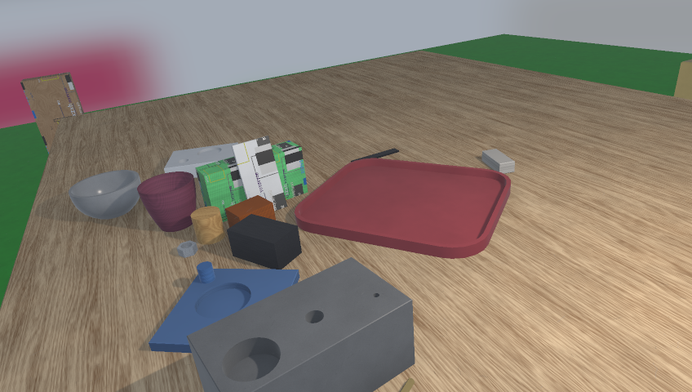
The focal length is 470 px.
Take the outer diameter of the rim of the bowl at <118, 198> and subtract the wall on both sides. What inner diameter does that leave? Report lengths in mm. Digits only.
84
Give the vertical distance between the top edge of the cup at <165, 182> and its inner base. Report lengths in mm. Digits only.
56
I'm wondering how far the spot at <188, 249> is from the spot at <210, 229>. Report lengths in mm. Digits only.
34
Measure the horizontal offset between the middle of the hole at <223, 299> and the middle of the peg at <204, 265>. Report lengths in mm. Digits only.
43
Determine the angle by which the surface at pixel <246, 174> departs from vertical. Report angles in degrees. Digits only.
14
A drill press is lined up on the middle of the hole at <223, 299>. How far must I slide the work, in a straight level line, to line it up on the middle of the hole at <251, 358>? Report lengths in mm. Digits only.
147
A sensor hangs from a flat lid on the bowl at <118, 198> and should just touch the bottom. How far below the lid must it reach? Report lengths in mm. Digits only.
39
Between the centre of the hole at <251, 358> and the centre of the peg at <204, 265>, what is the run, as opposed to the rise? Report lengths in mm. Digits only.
190
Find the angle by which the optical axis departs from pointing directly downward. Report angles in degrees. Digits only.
64
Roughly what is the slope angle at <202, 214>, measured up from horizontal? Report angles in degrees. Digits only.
0
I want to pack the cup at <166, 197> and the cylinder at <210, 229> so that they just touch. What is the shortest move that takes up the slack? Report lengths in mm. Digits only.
23
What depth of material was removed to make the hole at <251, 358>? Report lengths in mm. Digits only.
15
